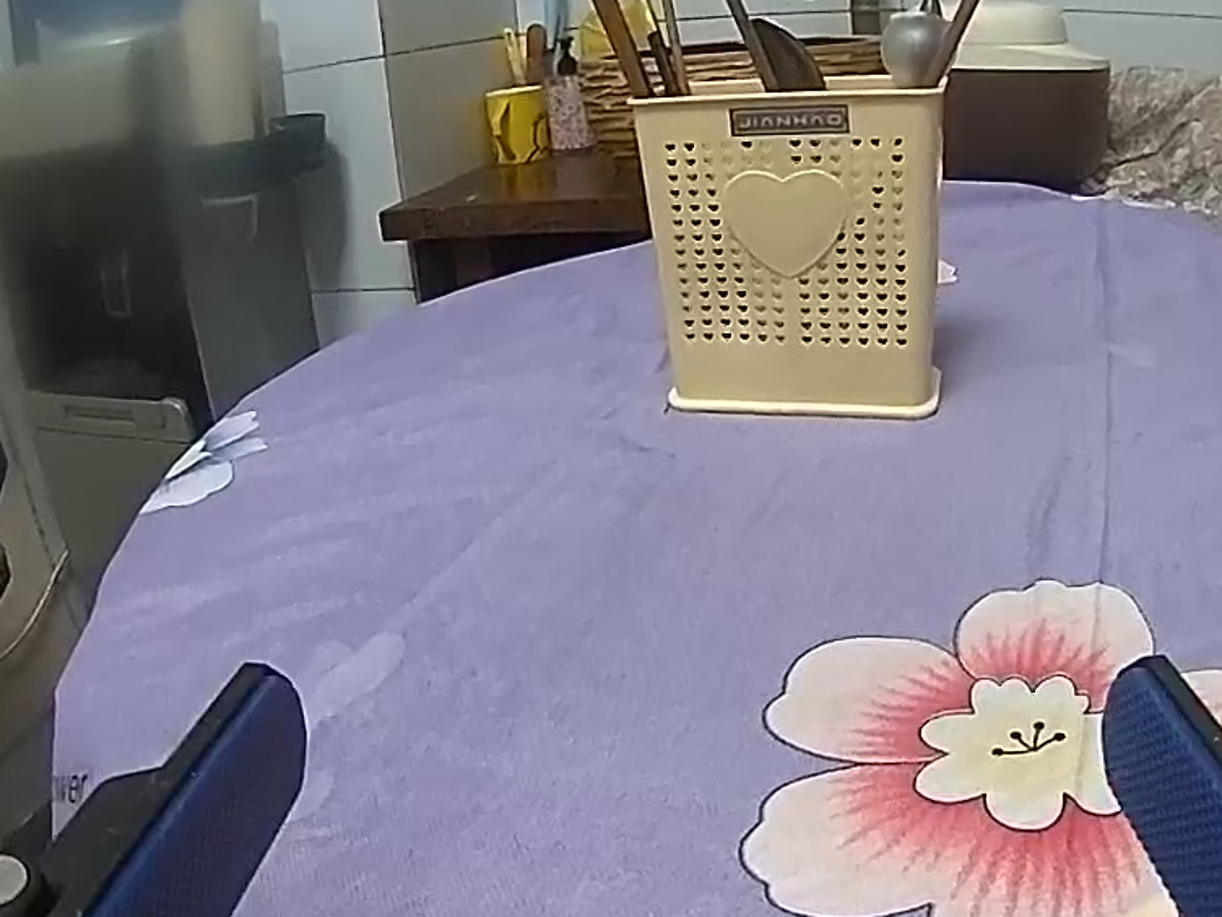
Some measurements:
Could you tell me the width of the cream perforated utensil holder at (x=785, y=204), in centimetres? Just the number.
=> 13.1
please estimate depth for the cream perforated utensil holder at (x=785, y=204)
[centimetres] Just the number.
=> 44.3
